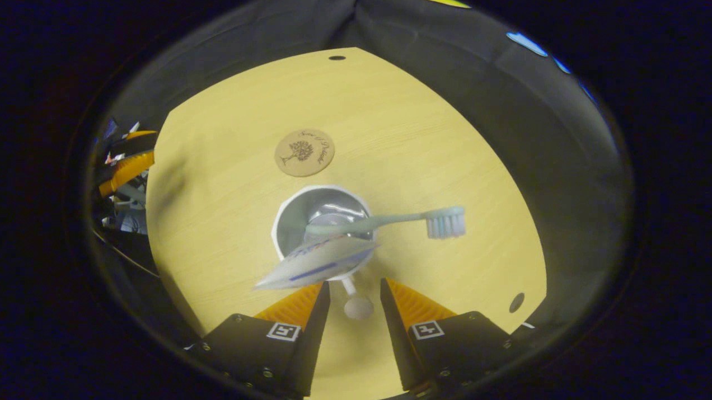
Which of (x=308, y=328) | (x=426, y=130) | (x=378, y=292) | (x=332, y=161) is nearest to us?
(x=308, y=328)

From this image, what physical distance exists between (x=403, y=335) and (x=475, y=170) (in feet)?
1.094

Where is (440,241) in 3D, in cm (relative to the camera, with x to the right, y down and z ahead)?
(12.3, 6.8, 23.6)

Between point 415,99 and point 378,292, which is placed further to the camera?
point 415,99

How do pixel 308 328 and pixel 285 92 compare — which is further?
pixel 285 92

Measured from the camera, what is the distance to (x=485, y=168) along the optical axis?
0.960ft

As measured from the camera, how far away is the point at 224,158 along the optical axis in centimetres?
25.3

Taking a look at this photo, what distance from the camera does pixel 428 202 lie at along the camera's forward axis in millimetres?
255

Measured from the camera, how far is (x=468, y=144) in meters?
0.309

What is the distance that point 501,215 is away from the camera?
26.0cm

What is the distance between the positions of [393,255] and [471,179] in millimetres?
210

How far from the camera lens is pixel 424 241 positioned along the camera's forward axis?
23.4 centimetres

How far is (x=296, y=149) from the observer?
0.265 meters

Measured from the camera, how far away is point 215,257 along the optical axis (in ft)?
0.649

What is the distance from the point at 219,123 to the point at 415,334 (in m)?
0.487

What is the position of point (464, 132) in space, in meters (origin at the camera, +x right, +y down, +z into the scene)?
(0.238, -0.170, 0.320)

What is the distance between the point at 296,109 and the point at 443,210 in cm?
34.6

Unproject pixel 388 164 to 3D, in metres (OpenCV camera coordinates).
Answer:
(0.051, -0.063, 0.271)

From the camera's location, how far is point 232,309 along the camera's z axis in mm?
172

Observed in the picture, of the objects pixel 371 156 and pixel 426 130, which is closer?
pixel 371 156

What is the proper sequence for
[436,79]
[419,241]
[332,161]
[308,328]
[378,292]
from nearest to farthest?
[308,328] < [378,292] < [419,241] < [332,161] < [436,79]

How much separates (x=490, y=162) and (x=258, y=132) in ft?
1.544

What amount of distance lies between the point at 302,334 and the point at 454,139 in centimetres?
39.8
